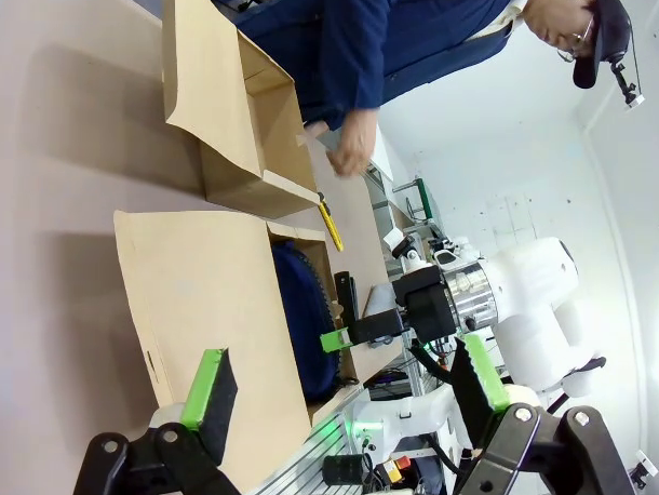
Estimate the camera's range to the box at x=206, y=299.
Options: 48.5 centimetres | 73.9 centimetres | 31.9 centimetres | 21.0 centimetres
=> 31.9 centimetres
From the camera's point of view, how much farther is the point at x=389, y=441 than the point at x=133, y=215?
Options: 149.5 centimetres | 78.9 centimetres
=> 78.9 centimetres
For the log: distance between the box at x=206, y=299 and the point at x=378, y=272?
Options: 94.5 centimetres | 184.1 centimetres
=> 94.5 centimetres
What distance is the point at x=339, y=477 from the camera at?
Options: 315.2 centimetres | 163.8 centimetres | 85.1 centimetres
=> 85.1 centimetres
Would you say the point at x=378, y=272 lies more than 180 centimetres from where the camera is?
Options: Yes | No
=> No
